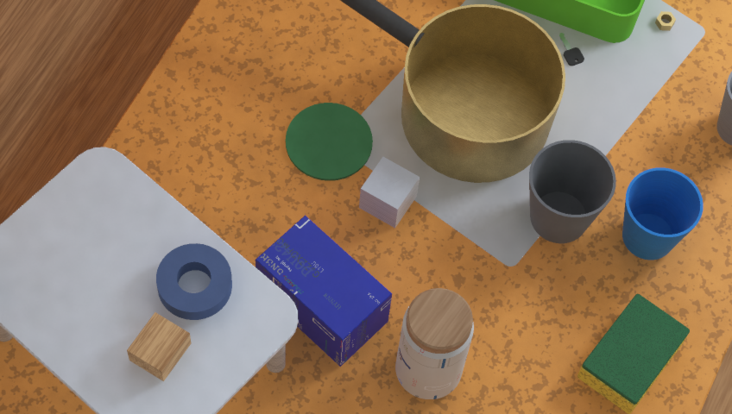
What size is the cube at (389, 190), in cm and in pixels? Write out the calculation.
Physical size ≈ 5.9 cm
Endpoints: (375, 215), (402, 168)
Apparent size = sqrt((402 - 375)^2 + (215 - 168)^2) = 54 px
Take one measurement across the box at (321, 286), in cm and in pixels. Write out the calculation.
Physical size ≈ 13.7 cm
Endpoints: (275, 241), (371, 336)
Apparent size = sqrt((371 - 275)^2 + (336 - 241)^2) = 135 px
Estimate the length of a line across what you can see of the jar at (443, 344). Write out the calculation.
Physical size ≈ 6.6 cm
Endpoints: (400, 337), (468, 349)
Apparent size = sqrt((468 - 400)^2 + (349 - 337)^2) = 69 px
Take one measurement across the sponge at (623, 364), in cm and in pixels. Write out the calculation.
Physical size ≈ 10.7 cm
Endpoints: (602, 394), (663, 311)
Apparent size = sqrt((663 - 602)^2 + (394 - 311)^2) = 103 px
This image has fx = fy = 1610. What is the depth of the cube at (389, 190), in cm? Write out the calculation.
Distance from the camera = focal length * physical size / apparent size = 1610 * 5.9 / 54 = 175.9 cm
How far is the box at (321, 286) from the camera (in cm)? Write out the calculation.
Distance from the camera = focal length * physical size / apparent size = 1610 * 13.7 / 135 = 163.4 cm
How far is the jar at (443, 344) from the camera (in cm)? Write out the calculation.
Distance from the camera = focal length * physical size / apparent size = 1610 * 6.6 / 69 = 154.0 cm
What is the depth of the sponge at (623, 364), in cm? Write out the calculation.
Distance from the camera = focal length * physical size / apparent size = 1610 * 10.7 / 103 = 167.3 cm
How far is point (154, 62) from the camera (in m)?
2.14
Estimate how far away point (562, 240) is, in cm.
170.7
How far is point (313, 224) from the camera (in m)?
1.63
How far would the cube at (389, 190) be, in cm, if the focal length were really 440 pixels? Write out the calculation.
Distance from the camera = focal length * physical size / apparent size = 440 * 5.9 / 54 = 48.1 cm
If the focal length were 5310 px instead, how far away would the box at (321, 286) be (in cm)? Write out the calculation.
Distance from the camera = focal length * physical size / apparent size = 5310 * 13.7 / 135 = 538.9 cm
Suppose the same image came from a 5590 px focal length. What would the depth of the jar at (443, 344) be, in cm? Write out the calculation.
Distance from the camera = focal length * physical size / apparent size = 5590 * 6.6 / 69 = 534.7 cm
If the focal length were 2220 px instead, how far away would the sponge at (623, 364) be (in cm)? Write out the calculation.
Distance from the camera = focal length * physical size / apparent size = 2220 * 10.7 / 103 = 230.6 cm
